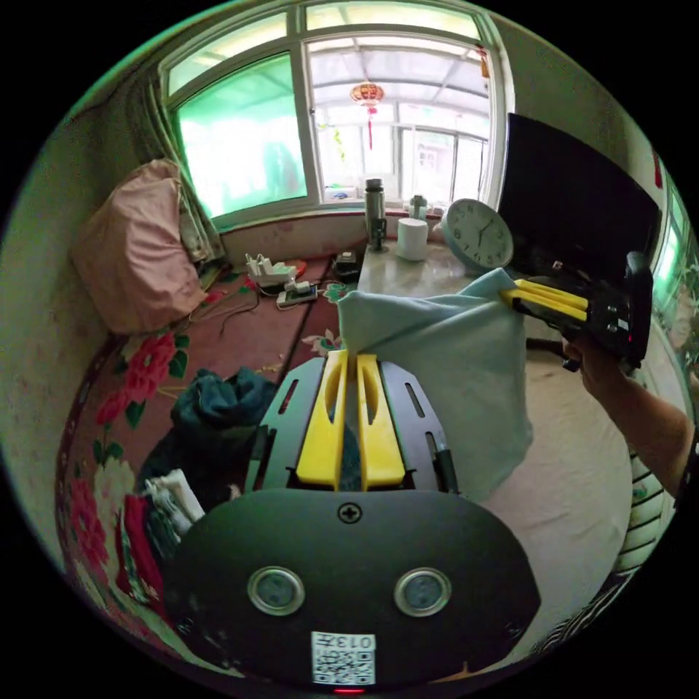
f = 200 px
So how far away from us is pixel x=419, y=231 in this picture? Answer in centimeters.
~55.2 centimeters
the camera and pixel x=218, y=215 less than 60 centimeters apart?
no
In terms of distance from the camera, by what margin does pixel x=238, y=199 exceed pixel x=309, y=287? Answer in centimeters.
~15.8 centimeters
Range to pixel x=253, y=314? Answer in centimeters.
~77.1 centimeters
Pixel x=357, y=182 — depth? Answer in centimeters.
~83.7 centimeters
